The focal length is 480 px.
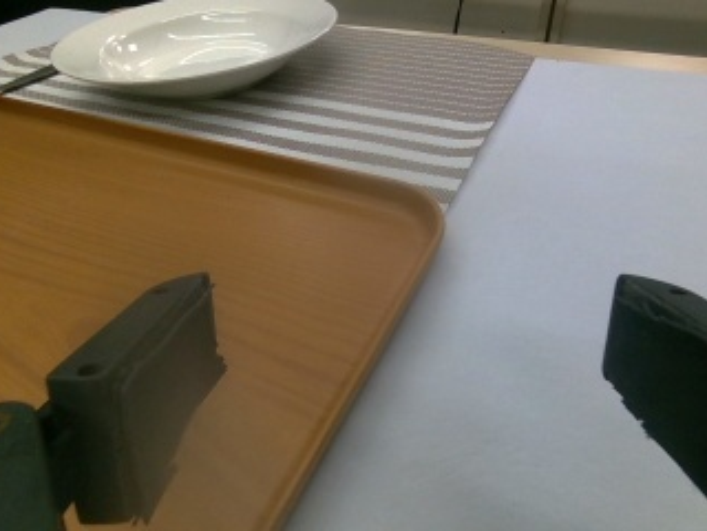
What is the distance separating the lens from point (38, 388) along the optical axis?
0.166 m

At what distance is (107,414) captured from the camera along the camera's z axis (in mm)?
64

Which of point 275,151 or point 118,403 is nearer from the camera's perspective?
point 118,403

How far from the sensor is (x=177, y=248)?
0.708 ft

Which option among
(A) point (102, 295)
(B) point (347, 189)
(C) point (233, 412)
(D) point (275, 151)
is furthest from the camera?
(D) point (275, 151)

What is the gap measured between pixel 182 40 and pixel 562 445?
0.426 m

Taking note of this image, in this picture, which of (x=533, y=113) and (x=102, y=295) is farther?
(x=533, y=113)

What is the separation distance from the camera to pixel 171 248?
21.6 cm

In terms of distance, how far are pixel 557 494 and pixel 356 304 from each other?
91 mm

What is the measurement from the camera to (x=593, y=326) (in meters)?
0.176

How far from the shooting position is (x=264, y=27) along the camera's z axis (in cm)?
40.5

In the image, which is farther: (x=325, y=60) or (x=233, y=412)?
(x=325, y=60)

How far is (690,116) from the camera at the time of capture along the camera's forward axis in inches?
11.23

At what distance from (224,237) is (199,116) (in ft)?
0.462

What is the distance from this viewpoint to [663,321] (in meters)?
0.077

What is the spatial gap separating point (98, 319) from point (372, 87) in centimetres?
23.8

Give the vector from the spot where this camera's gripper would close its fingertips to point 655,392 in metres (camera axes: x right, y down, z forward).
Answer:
(0.040, 0.015, -0.031)

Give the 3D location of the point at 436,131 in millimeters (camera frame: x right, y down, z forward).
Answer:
(50, -80, 287)

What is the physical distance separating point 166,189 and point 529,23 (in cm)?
127.8

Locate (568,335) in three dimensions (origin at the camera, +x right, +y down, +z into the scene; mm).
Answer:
(79, 26, 174)

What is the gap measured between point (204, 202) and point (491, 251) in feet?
0.462

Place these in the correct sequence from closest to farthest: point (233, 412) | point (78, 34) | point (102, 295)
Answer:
point (233, 412)
point (102, 295)
point (78, 34)

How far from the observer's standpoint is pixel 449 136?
0.281 m

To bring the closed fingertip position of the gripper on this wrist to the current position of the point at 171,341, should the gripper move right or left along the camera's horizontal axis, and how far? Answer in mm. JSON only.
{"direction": "left", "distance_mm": 41}

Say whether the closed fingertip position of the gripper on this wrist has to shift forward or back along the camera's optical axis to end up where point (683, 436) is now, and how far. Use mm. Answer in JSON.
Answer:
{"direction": "back", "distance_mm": 37}

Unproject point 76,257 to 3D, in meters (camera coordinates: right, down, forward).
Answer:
(-0.123, -0.003, 0.216)

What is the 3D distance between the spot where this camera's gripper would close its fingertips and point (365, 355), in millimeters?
61
